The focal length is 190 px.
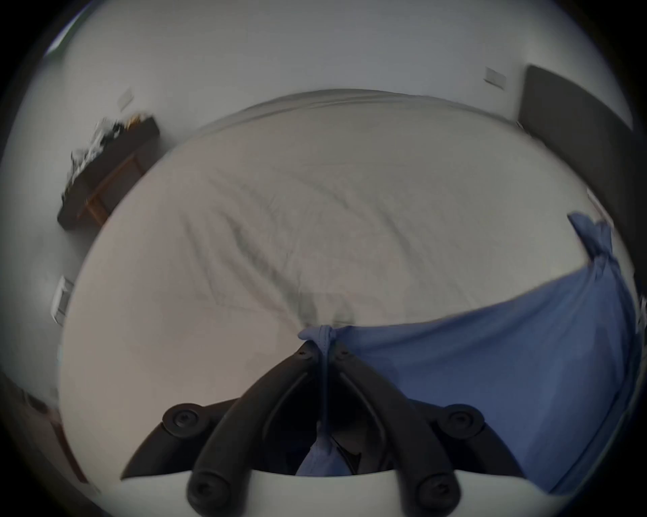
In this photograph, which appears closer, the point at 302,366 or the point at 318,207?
the point at 302,366

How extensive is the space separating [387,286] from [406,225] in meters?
0.07

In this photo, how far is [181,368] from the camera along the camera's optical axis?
0.12 meters

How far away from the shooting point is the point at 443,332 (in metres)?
0.11

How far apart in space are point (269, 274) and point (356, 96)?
31.95 inches

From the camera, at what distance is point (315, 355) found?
0.09m

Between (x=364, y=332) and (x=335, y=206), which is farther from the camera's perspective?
(x=335, y=206)

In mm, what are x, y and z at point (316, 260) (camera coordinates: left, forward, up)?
(6, 162, -1)

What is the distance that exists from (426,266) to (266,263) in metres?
0.14

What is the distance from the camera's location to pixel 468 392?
8.6cm

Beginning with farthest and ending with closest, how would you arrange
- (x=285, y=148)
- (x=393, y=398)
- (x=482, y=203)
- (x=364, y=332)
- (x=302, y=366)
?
(x=285, y=148) > (x=482, y=203) > (x=364, y=332) > (x=302, y=366) > (x=393, y=398)

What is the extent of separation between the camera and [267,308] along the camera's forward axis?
0.14 m

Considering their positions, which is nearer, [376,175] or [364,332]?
[364,332]

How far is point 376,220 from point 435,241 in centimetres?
6.0

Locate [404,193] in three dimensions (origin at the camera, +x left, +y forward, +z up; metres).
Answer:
(-0.092, 0.199, 0.076)

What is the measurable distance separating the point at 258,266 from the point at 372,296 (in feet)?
0.33

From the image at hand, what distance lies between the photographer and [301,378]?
0.07m

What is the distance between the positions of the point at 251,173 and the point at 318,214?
0.527ft

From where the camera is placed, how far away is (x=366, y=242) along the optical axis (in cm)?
16.6

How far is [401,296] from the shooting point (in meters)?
0.13

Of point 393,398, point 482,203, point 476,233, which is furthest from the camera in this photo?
point 482,203

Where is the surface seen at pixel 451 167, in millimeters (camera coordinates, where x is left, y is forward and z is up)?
(-197, 229, 142)

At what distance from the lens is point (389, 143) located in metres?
0.28
